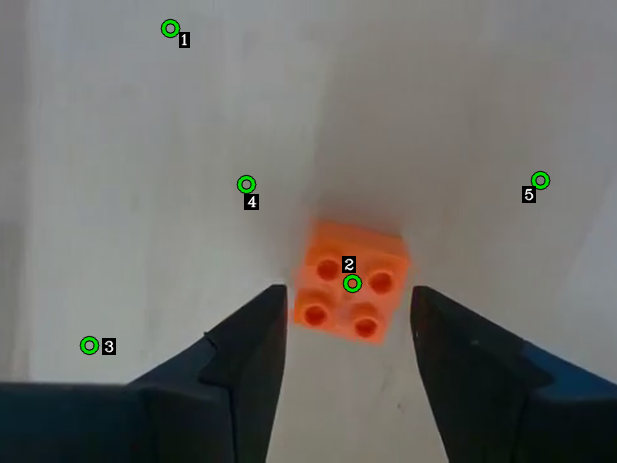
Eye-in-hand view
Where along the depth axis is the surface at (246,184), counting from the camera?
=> 5.7 inches
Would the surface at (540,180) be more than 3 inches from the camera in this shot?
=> yes
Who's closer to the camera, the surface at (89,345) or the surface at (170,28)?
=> the surface at (170,28)
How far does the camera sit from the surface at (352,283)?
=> 5.1 inches
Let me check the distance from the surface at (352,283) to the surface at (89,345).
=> 4.6 inches
